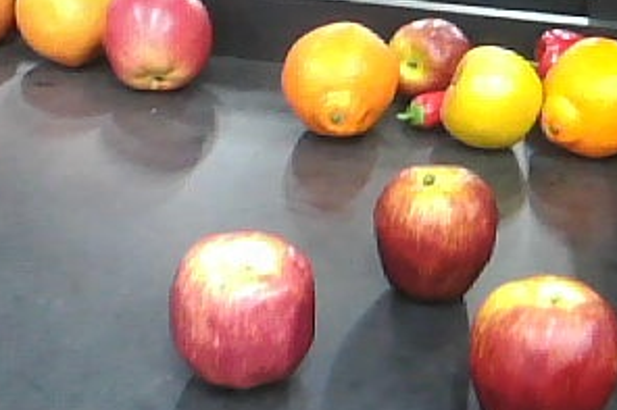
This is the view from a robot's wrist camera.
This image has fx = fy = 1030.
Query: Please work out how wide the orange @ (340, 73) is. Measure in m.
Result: 0.092 m
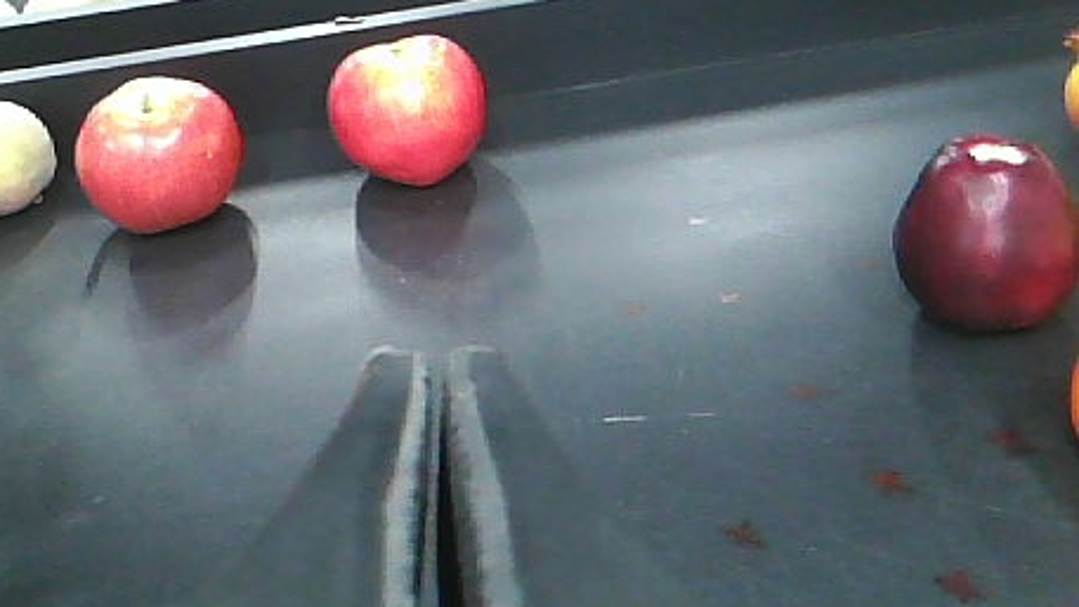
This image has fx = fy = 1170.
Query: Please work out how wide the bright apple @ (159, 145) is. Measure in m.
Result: 0.098 m
